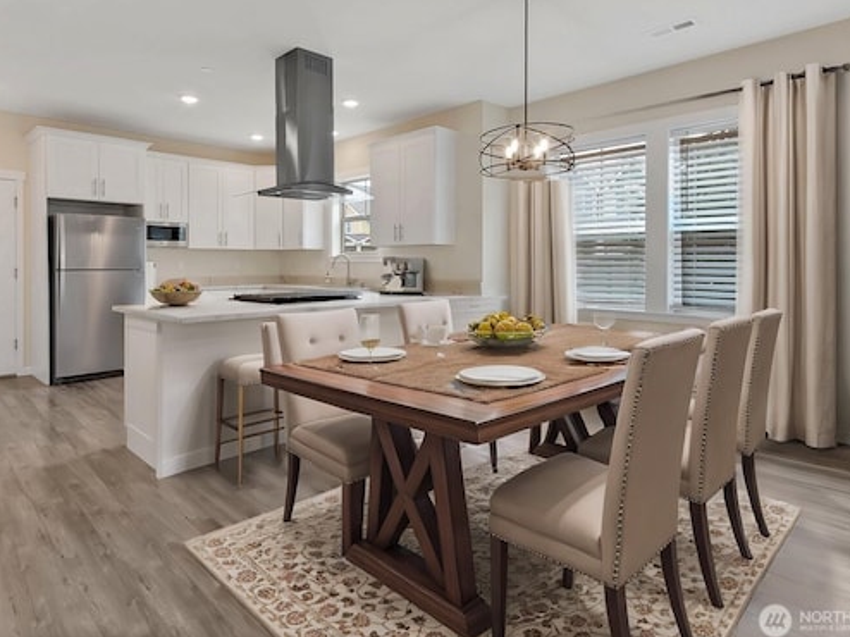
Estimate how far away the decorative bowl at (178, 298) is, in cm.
327.0
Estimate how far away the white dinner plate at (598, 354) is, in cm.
222.5
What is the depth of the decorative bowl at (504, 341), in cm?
248.2
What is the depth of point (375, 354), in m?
2.285
